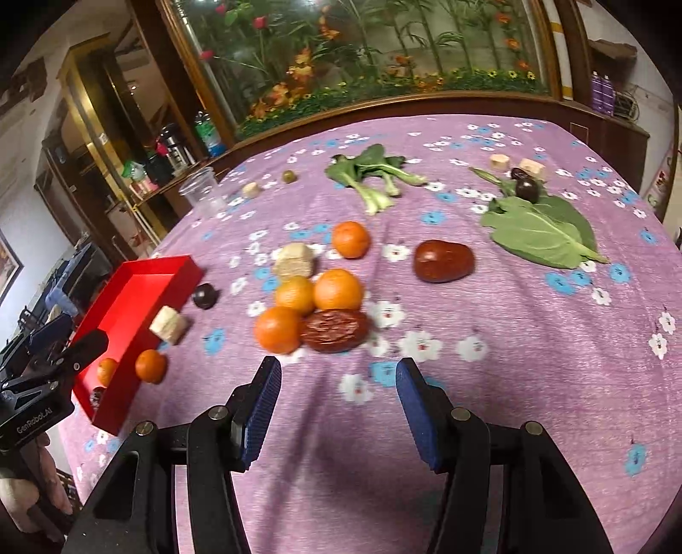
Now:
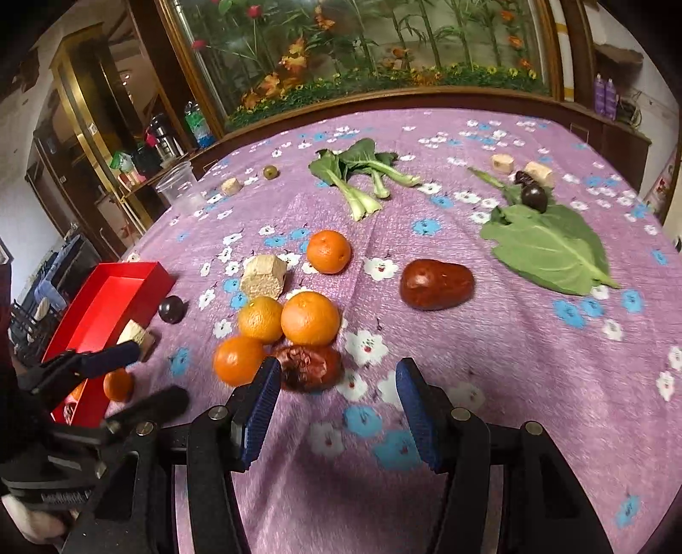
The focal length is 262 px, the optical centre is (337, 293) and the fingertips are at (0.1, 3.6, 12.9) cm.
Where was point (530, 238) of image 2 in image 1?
[523, 223]
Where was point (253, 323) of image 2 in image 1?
[290, 295]
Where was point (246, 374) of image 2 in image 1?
[284, 337]
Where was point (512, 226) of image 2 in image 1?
[507, 214]
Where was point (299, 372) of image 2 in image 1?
[332, 331]
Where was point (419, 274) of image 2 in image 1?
[428, 251]
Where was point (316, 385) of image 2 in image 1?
[345, 344]
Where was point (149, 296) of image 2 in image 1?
[179, 288]
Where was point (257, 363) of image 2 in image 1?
[294, 328]
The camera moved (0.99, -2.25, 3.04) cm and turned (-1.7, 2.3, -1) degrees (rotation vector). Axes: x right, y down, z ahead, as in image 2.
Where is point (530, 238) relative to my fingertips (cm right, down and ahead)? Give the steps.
In image 1: (523, 223)
Lens distortion: too large to triangulate
Depth: about 15.5 cm
Right of the camera: about 14.6 cm
Down from the camera: about -4.1 cm
Offset = (right, down, depth) - fingertips = (14.6, -4.1, 15.5) - (0.1, 3.6, 12.9) = (14.5, -7.7, 2.6) cm
Between the fingers? no
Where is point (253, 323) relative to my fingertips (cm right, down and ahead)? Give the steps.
In image 1: (290, 295)
Lens distortion: small
With the camera's turn undone = (290, 295) rotated by (1.7, -2.3, 1) degrees = (279, 286)
Disparity in y = 286 - 323 = -37 px
Pixels from centre = 286 - 293 = -7 px
Depth = (focal length * move down - pixels from centre * move ahead) / disparity = (262 * (-2.25) - (-7) * 3.04) / (-37) = (-589.5 - (-21.28)) / (-37) = -568.22 / (-37) = 15.4 cm
Right of the camera: about -5.1 cm
Down from the camera: about 1.8 cm
Offset = (right, down, depth) - fingertips = (-5.1, 1.8, 15.4) - (0.1, 3.6, 12.9) = (-5.2, -1.8, 2.5) cm
Between the fingers? no
